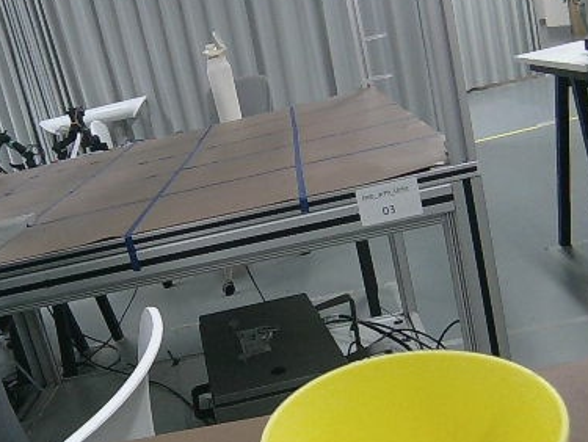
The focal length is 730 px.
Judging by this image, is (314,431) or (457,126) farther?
(457,126)

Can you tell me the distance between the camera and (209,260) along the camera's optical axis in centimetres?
98.7

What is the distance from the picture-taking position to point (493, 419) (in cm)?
21.6

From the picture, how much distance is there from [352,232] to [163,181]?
524 mm

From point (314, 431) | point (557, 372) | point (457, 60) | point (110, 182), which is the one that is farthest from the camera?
point (110, 182)

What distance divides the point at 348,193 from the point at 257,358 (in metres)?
0.77

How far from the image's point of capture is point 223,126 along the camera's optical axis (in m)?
2.14

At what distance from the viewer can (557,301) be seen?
2.44 metres

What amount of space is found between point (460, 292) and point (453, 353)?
0.83 m

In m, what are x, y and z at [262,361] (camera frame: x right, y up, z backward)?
(-0.071, -0.315, -1.629)

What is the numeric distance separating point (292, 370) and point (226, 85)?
1439 millimetres

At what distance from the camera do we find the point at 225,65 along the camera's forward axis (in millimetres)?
2695

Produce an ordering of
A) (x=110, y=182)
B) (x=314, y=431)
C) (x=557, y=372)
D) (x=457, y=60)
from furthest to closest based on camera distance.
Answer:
1. (x=110, y=182)
2. (x=457, y=60)
3. (x=557, y=372)
4. (x=314, y=431)

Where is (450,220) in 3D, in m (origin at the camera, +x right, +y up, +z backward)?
(0.207, 0.001, -0.988)

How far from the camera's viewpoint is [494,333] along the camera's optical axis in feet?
3.39

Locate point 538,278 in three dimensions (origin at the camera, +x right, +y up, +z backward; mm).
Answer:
(861, -203, -2654)

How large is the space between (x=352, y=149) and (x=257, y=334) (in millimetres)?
680

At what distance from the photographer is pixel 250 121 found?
6.787 feet

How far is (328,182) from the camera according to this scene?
3.389 ft

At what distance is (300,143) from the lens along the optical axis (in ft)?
4.76

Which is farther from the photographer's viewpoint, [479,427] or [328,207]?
[328,207]

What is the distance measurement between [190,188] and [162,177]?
20.7 cm

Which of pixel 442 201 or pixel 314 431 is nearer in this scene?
pixel 314 431
